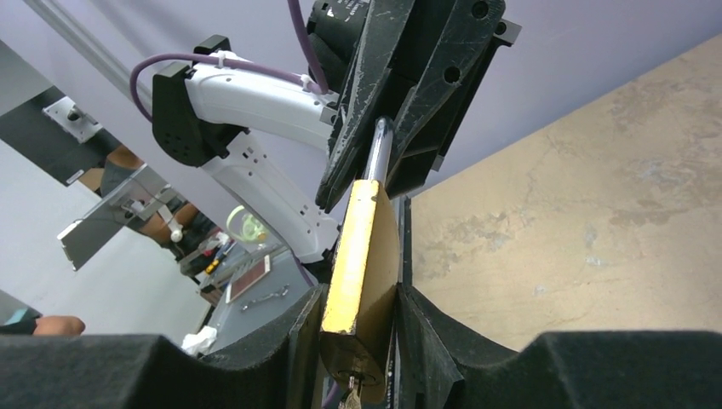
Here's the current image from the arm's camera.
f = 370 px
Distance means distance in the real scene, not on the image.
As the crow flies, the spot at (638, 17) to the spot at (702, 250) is 41.8 cm.
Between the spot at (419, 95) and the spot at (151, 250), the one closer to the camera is the spot at (419, 95).
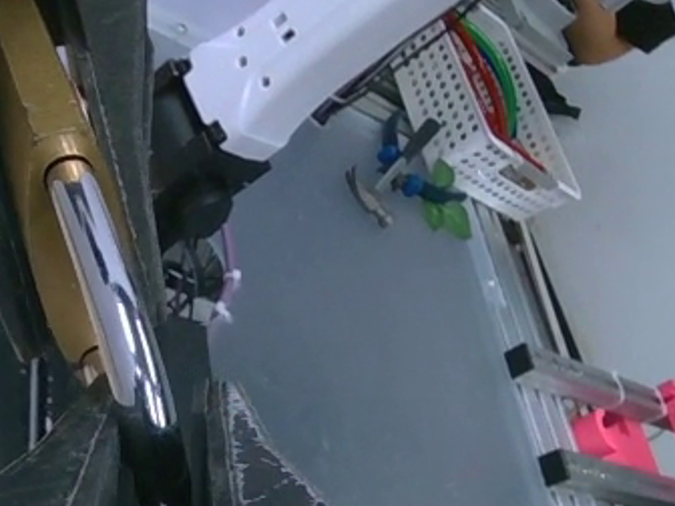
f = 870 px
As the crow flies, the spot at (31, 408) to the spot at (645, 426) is 79.2 cm.
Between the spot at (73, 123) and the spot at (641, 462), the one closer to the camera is the spot at (73, 123).
